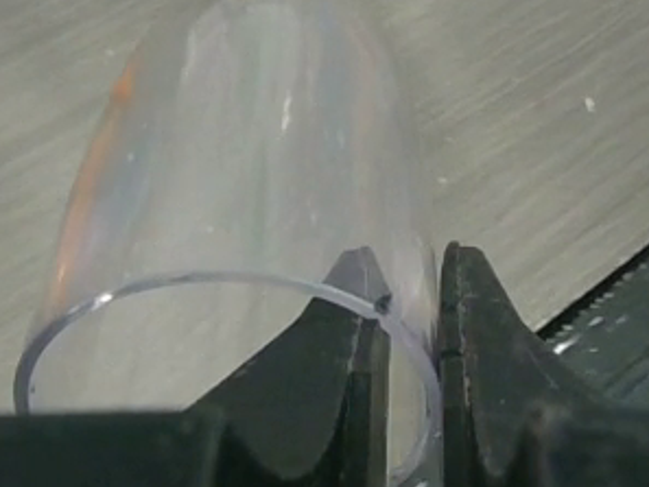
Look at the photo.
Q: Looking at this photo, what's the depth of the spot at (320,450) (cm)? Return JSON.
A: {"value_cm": 7.0}
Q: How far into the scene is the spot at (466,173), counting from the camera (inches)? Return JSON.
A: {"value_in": 21.0}
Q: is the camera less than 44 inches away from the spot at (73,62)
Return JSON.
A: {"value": true}
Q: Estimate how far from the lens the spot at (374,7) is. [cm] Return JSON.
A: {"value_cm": 51.0}
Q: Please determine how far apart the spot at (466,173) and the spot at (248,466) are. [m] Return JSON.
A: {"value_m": 0.501}
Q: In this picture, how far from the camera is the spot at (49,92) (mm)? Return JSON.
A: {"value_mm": 457}
